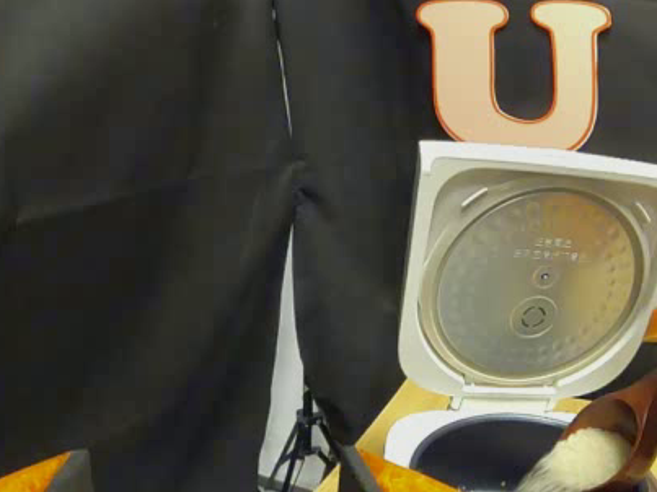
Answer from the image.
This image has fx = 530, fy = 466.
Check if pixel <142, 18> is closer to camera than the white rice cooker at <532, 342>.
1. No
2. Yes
1. No
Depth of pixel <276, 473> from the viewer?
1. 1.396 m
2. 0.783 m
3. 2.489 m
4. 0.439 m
1. 1.396 m
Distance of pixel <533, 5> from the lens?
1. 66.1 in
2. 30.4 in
2. 30.4 in
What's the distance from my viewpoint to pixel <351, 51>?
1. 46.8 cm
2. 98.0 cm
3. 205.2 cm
2. 98.0 cm
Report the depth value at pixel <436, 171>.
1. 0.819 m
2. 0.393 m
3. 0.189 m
2. 0.393 m
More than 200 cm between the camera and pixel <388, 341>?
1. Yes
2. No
2. No
